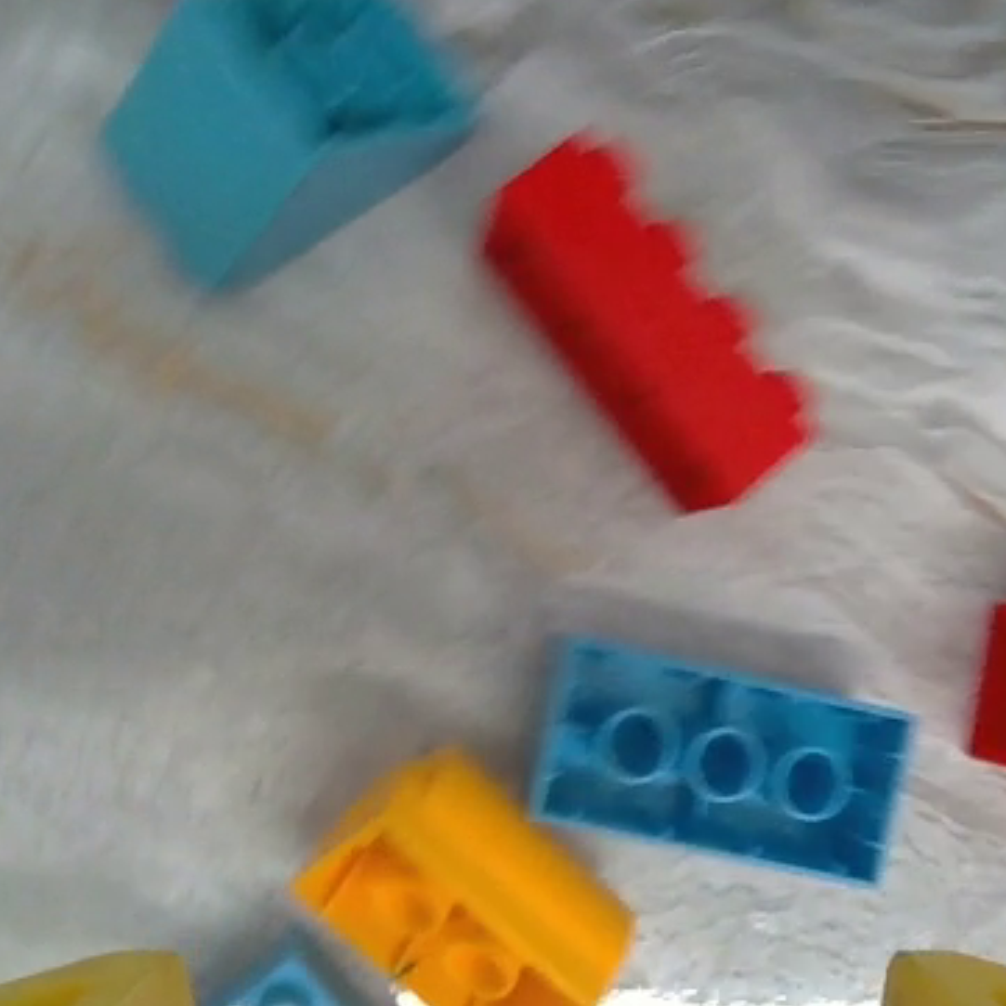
**Question:** If the red brick near (645, 363) were pushed straight toward the orange brick near (469, 898), which way would it move from the camera's view, left or right?
**Answer:** left

**Question:** Swinging the camera right or left would put the teal brick near (288, 124) closer to the centre of view. Which is it?
**Answer:** left

**Question:** Sorting the red brick near (645, 363) and the orange brick near (469, 898) by pixel x in ascending order, which comes first, the orange brick near (469, 898) or the red brick near (645, 363)?
**Answer:** the orange brick

**Question:** If the teal brick near (288, 124) were pushed a little toward the left edge of the frame, would it get farther from the centre?
**Answer:** yes

